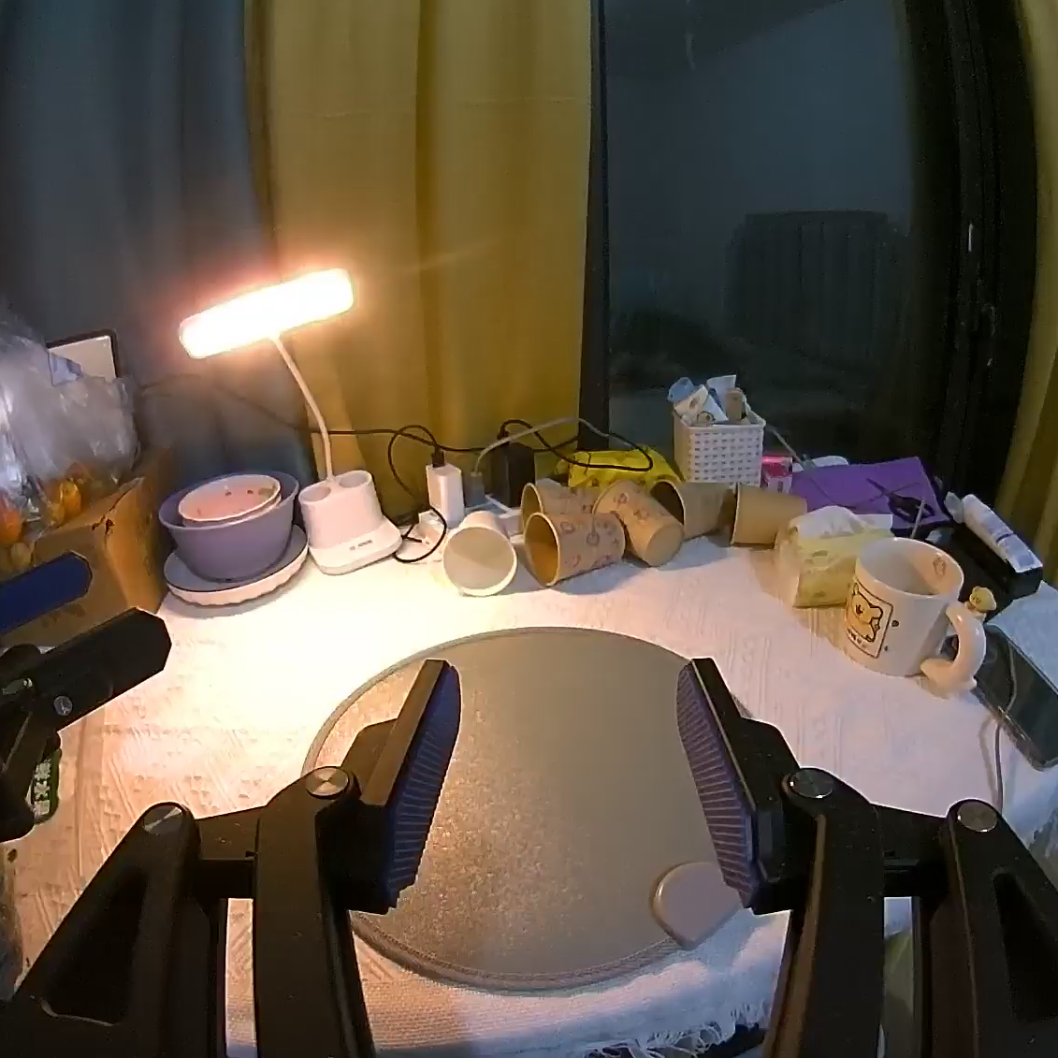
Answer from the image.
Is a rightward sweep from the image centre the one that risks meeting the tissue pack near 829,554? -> Yes
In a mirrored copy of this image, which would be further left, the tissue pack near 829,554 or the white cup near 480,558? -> The tissue pack
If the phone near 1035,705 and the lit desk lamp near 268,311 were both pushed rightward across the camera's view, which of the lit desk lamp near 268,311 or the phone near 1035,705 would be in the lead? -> The phone
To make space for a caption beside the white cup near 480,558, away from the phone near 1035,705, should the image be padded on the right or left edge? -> Left
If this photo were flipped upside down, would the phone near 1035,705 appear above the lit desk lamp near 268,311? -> Yes
